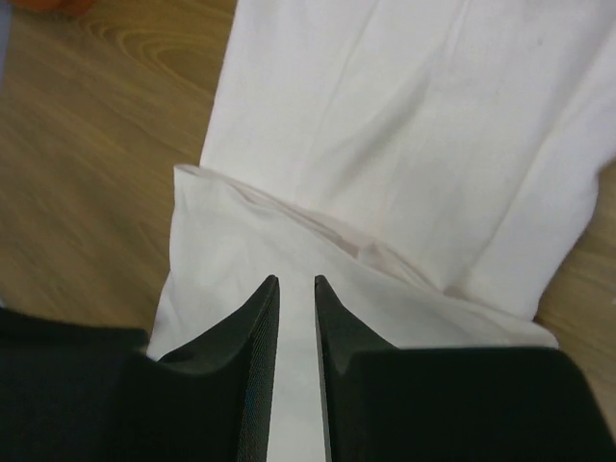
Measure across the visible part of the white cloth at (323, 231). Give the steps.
Physical size ≈ 26.5 cm
Edge pixels: (171, 231), (580, 231)
Size in pixels = 580 − 171 = 409 px
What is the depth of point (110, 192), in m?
0.37
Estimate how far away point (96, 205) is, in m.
0.39
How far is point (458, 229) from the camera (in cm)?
19.0
